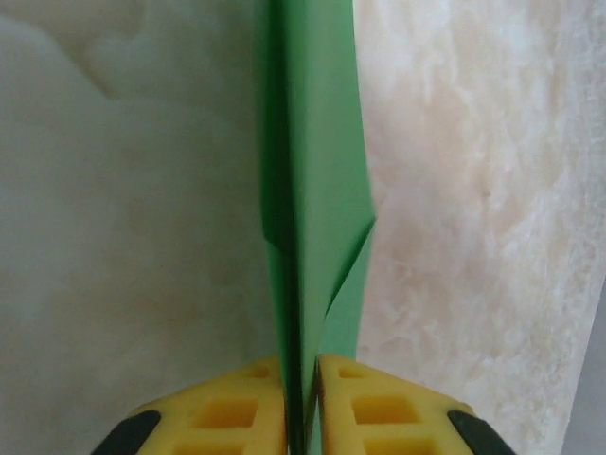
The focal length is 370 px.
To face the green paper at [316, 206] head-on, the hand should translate 0.4 cm to the right and 2.4 cm up.
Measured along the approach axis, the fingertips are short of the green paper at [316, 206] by 5.3 cm.
